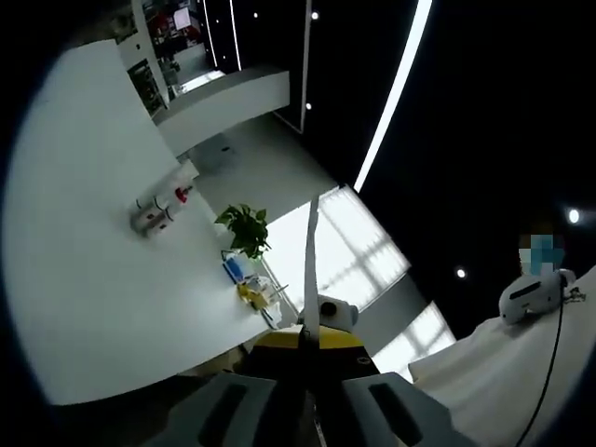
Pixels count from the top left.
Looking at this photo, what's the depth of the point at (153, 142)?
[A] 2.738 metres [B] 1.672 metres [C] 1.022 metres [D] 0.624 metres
D
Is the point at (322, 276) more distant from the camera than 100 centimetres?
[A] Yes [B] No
A
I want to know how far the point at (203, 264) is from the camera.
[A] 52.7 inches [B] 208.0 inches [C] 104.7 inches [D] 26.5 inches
D
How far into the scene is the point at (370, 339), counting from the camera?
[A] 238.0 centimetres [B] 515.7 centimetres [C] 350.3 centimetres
A
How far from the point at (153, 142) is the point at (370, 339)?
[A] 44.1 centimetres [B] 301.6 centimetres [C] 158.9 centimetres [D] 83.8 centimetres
B
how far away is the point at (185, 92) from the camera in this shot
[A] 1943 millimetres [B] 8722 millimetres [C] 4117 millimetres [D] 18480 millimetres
A
